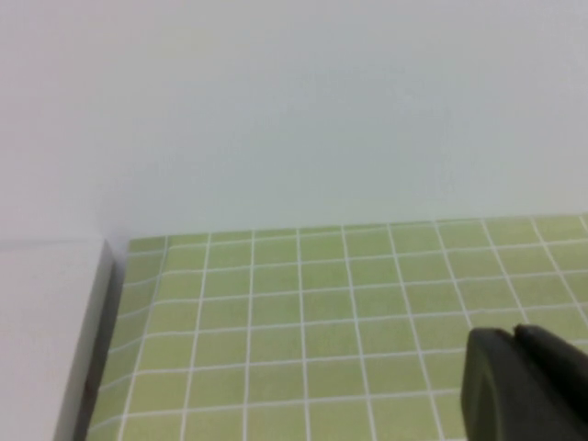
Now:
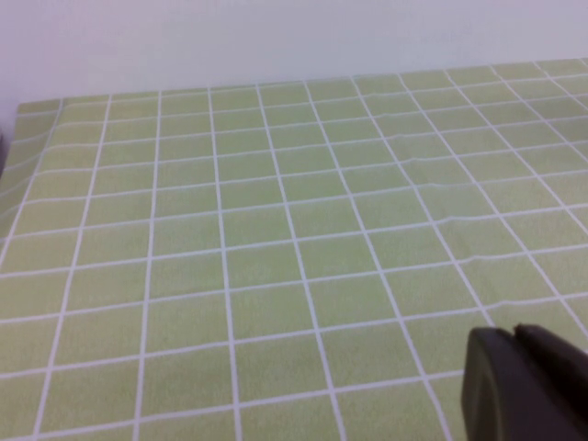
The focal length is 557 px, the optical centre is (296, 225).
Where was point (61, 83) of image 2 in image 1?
[166, 222]
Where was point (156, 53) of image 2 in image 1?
[251, 199]
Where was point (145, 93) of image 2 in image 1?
[240, 230]
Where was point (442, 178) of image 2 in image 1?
hidden
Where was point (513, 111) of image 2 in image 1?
out of view
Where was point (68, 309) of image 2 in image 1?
out of view
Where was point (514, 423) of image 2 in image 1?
on the gripper
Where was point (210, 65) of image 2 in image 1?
[300, 208]
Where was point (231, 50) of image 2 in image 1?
[319, 196]
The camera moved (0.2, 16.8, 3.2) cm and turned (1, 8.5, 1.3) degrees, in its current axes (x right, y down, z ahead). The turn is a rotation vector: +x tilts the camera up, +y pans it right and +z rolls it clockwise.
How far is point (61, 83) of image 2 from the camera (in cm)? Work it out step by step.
Same point in image 1: (166, 222)
Lens distortion: small
Without the rotation = (166, 222) rotated by (-1, -8.5, -1.3) degrees = (75, 236)
Disparity in y = 236 - 83 = 153 px
Pixels from centre = 236 - 225 = 11 px
Depth = (focal length * move down - pixels from centre * move ahead) / disparity = (557 * 16.8 - 11 * 3.2) / 153 = (9357.6 - 35.2) / 153 = 9322.4 / 153 = 60.9 cm
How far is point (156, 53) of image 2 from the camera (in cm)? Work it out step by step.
Same point in image 1: (251, 199)
Lens distortion: small
Without the rotation = (251, 199) rotated by (-1, -8.5, -1.3) degrees = (166, 210)
Disparity in y = 210 - 53 = 157 px
Pixels from centre = 210 - 225 = -15 px
Depth = (focal length * move down - pixels from centre * move ahead) / disparity = (557 * 16.8 - (-15) * 3.2) / 157 = (9357.6 - (-48)) / 157 = 9405.6 / 157 = 59.9 cm
